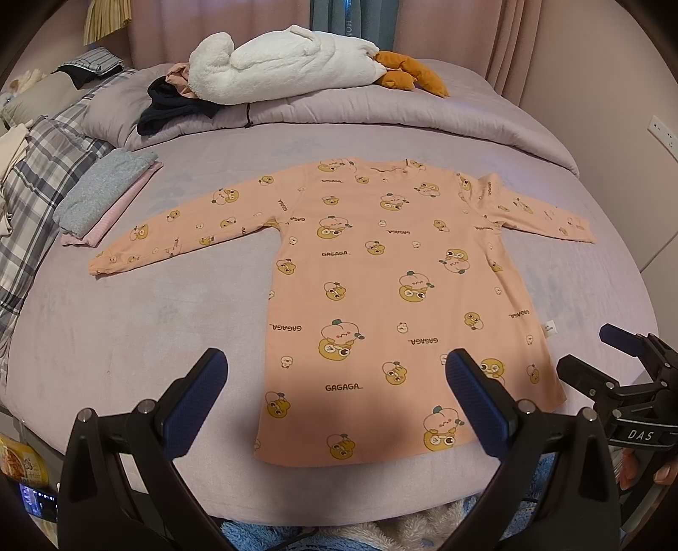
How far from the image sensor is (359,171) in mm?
420

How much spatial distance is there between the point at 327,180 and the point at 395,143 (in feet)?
0.70

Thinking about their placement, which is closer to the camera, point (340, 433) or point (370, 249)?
point (340, 433)

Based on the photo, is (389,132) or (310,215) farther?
(389,132)

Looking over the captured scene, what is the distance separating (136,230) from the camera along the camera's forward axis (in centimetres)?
33.1

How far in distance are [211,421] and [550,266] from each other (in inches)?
20.21

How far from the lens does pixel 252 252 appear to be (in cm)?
31.8

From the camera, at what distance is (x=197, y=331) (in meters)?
0.25

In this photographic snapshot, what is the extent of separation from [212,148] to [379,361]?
535 millimetres

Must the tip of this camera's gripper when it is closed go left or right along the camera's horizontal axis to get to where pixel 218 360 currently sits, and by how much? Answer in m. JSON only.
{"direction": "left", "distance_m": 0.051}

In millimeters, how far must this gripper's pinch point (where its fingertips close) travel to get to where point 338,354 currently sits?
126

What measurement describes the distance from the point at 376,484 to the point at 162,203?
506 millimetres

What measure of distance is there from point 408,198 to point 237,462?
1.332 ft

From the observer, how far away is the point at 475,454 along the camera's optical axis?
18.5cm

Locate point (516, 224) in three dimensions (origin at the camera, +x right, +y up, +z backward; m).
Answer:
(0.309, 0.088, -0.371)

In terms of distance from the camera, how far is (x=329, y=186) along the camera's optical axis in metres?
0.39

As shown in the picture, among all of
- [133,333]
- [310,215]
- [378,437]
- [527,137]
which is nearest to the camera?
[378,437]

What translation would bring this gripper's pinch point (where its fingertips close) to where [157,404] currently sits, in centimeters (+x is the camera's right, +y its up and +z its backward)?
(-5.9, -0.8, 6.8)

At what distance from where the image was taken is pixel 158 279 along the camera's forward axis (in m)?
0.29

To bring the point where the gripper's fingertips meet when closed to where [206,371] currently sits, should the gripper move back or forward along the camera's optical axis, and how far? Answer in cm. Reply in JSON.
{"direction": "back", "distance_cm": 4.3}

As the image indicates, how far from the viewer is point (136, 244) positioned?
316 millimetres

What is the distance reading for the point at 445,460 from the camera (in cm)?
18.4

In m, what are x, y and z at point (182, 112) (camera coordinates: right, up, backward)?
(-0.382, 0.398, -0.460)

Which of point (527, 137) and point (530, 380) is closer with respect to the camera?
point (530, 380)

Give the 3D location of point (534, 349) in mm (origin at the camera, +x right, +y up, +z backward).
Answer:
(239, -90, -241)

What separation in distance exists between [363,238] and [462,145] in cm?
43.0

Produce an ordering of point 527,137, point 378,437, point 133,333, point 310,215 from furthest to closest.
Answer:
point 527,137
point 310,215
point 133,333
point 378,437
